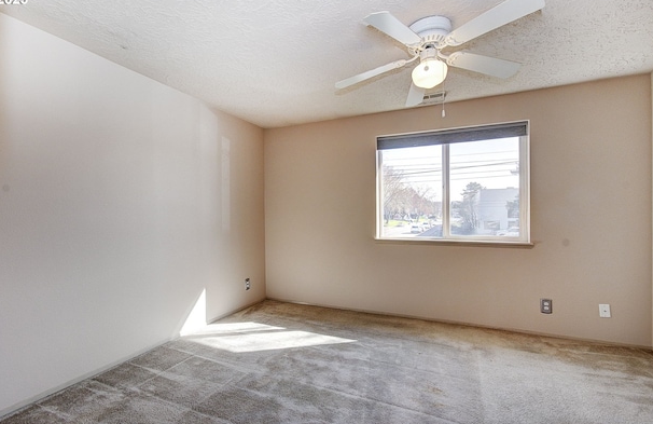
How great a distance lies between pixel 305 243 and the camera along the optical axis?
12.9 feet

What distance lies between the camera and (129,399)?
75.2 inches

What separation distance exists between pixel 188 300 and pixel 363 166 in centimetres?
238

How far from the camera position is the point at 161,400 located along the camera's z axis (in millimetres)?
1900

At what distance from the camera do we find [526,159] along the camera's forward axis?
9.73ft

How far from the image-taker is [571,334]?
9.11ft

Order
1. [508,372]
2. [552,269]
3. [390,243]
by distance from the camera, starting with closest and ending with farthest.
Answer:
[508,372] < [552,269] < [390,243]

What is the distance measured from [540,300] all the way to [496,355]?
807 mm

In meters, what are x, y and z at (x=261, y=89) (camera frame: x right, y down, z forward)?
(-0.60, -1.13, 2.80)

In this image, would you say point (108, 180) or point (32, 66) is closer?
point (32, 66)

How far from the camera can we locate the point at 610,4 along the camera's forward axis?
170cm

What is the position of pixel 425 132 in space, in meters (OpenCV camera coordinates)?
(1.08, -0.87, 3.34)

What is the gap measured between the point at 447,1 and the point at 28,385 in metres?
3.33

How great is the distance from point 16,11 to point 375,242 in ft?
10.9

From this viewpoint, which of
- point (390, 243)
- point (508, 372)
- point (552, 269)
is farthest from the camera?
point (390, 243)

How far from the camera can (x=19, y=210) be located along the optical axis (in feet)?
5.96

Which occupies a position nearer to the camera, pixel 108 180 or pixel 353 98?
pixel 108 180

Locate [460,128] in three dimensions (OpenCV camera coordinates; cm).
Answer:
(140, -86, 319)

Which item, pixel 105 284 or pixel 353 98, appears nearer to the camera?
pixel 105 284

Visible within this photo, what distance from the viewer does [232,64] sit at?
7.65 ft

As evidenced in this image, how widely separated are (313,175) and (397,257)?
57.0 inches

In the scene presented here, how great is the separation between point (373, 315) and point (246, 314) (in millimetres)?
1476

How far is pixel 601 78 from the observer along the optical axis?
2.64 meters
